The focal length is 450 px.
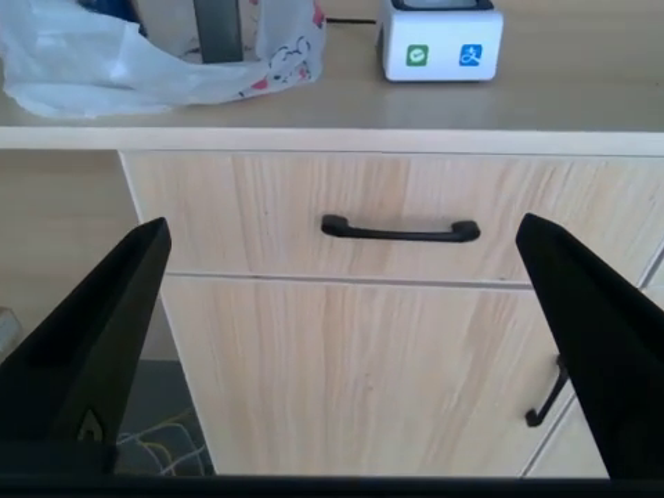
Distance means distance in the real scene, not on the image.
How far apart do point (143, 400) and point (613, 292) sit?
1.22 m

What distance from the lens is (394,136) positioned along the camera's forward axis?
330 millimetres

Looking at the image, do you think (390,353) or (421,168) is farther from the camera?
(390,353)

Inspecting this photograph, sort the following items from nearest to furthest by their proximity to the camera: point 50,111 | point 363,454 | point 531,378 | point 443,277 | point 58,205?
point 50,111, point 443,277, point 531,378, point 363,454, point 58,205

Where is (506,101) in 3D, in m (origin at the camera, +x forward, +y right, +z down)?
(0.373, 0.141, -0.120)

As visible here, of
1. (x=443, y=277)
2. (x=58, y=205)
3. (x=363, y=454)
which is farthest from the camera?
(x=58, y=205)

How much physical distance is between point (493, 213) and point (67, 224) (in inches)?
34.62

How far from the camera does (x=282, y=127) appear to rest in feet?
1.08

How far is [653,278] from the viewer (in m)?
0.43

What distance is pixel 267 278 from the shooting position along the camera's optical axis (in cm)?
42.1

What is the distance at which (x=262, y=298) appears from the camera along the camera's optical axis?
435 millimetres

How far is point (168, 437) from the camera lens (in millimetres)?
1075

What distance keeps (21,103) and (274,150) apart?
0.21m

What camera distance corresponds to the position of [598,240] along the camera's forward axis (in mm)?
396

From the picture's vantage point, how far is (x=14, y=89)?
1.165 feet

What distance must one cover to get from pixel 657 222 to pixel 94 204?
90.5 cm

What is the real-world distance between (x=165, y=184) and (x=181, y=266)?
0.09 m

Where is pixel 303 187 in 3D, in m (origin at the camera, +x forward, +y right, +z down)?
(0.357, -0.023, -0.048)

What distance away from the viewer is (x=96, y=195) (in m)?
0.88

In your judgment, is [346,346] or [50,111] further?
[346,346]

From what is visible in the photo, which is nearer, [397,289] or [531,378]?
[397,289]

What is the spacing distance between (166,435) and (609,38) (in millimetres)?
1142

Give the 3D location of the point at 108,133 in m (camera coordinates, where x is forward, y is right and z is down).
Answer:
(0.330, -0.167, -0.086)
